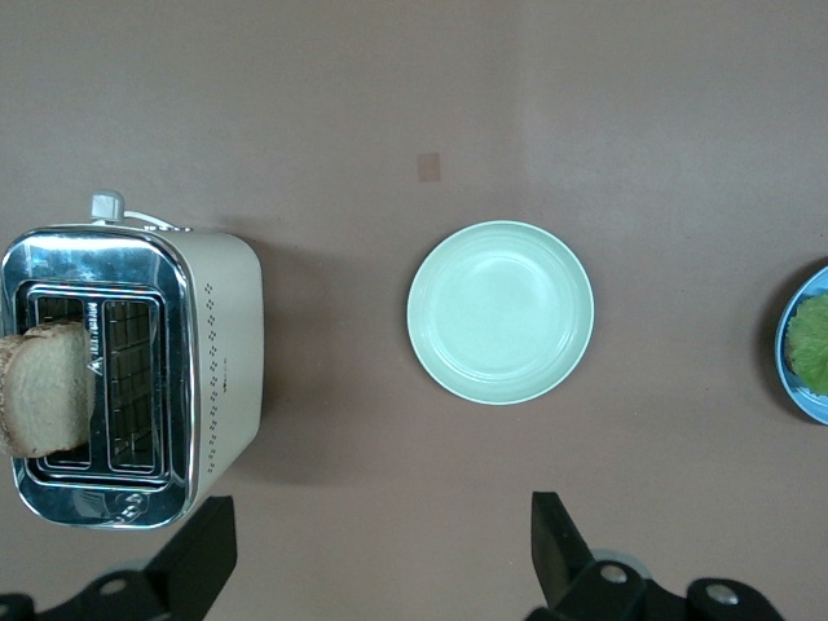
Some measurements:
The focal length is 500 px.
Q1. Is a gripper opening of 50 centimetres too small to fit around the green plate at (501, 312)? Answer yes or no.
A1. No

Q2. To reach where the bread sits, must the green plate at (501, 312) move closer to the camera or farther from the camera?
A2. closer

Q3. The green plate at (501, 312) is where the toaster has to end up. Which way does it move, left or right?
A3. right

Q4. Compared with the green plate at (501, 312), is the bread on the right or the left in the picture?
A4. left

